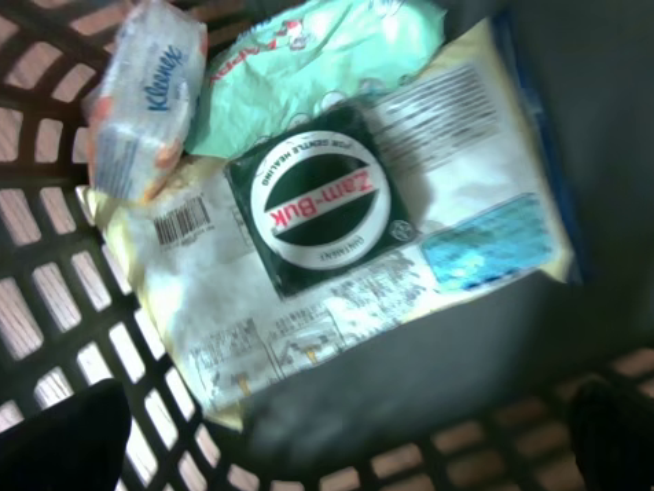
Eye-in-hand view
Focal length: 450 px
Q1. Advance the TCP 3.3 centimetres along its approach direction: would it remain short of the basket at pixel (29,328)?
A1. yes

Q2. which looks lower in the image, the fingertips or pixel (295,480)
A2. pixel (295,480)

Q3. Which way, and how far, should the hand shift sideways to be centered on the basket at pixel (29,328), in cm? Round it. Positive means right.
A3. -10

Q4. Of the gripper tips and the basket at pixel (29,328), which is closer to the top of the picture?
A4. the basket at pixel (29,328)

